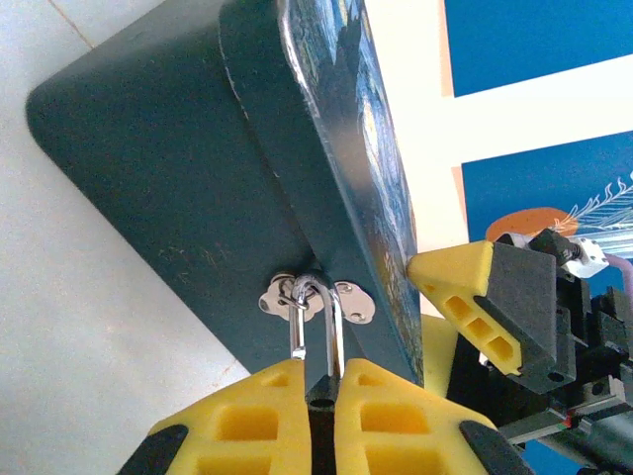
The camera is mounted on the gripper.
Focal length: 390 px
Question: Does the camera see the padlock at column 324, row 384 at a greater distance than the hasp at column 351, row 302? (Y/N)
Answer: N

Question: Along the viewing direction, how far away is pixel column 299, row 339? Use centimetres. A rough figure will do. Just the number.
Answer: 11

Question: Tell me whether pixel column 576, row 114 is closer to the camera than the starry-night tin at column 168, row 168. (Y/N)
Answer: N

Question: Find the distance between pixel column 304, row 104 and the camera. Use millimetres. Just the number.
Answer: 78

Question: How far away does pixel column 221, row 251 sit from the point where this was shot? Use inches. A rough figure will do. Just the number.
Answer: 5

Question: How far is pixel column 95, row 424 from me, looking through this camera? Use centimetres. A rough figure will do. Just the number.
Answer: 10

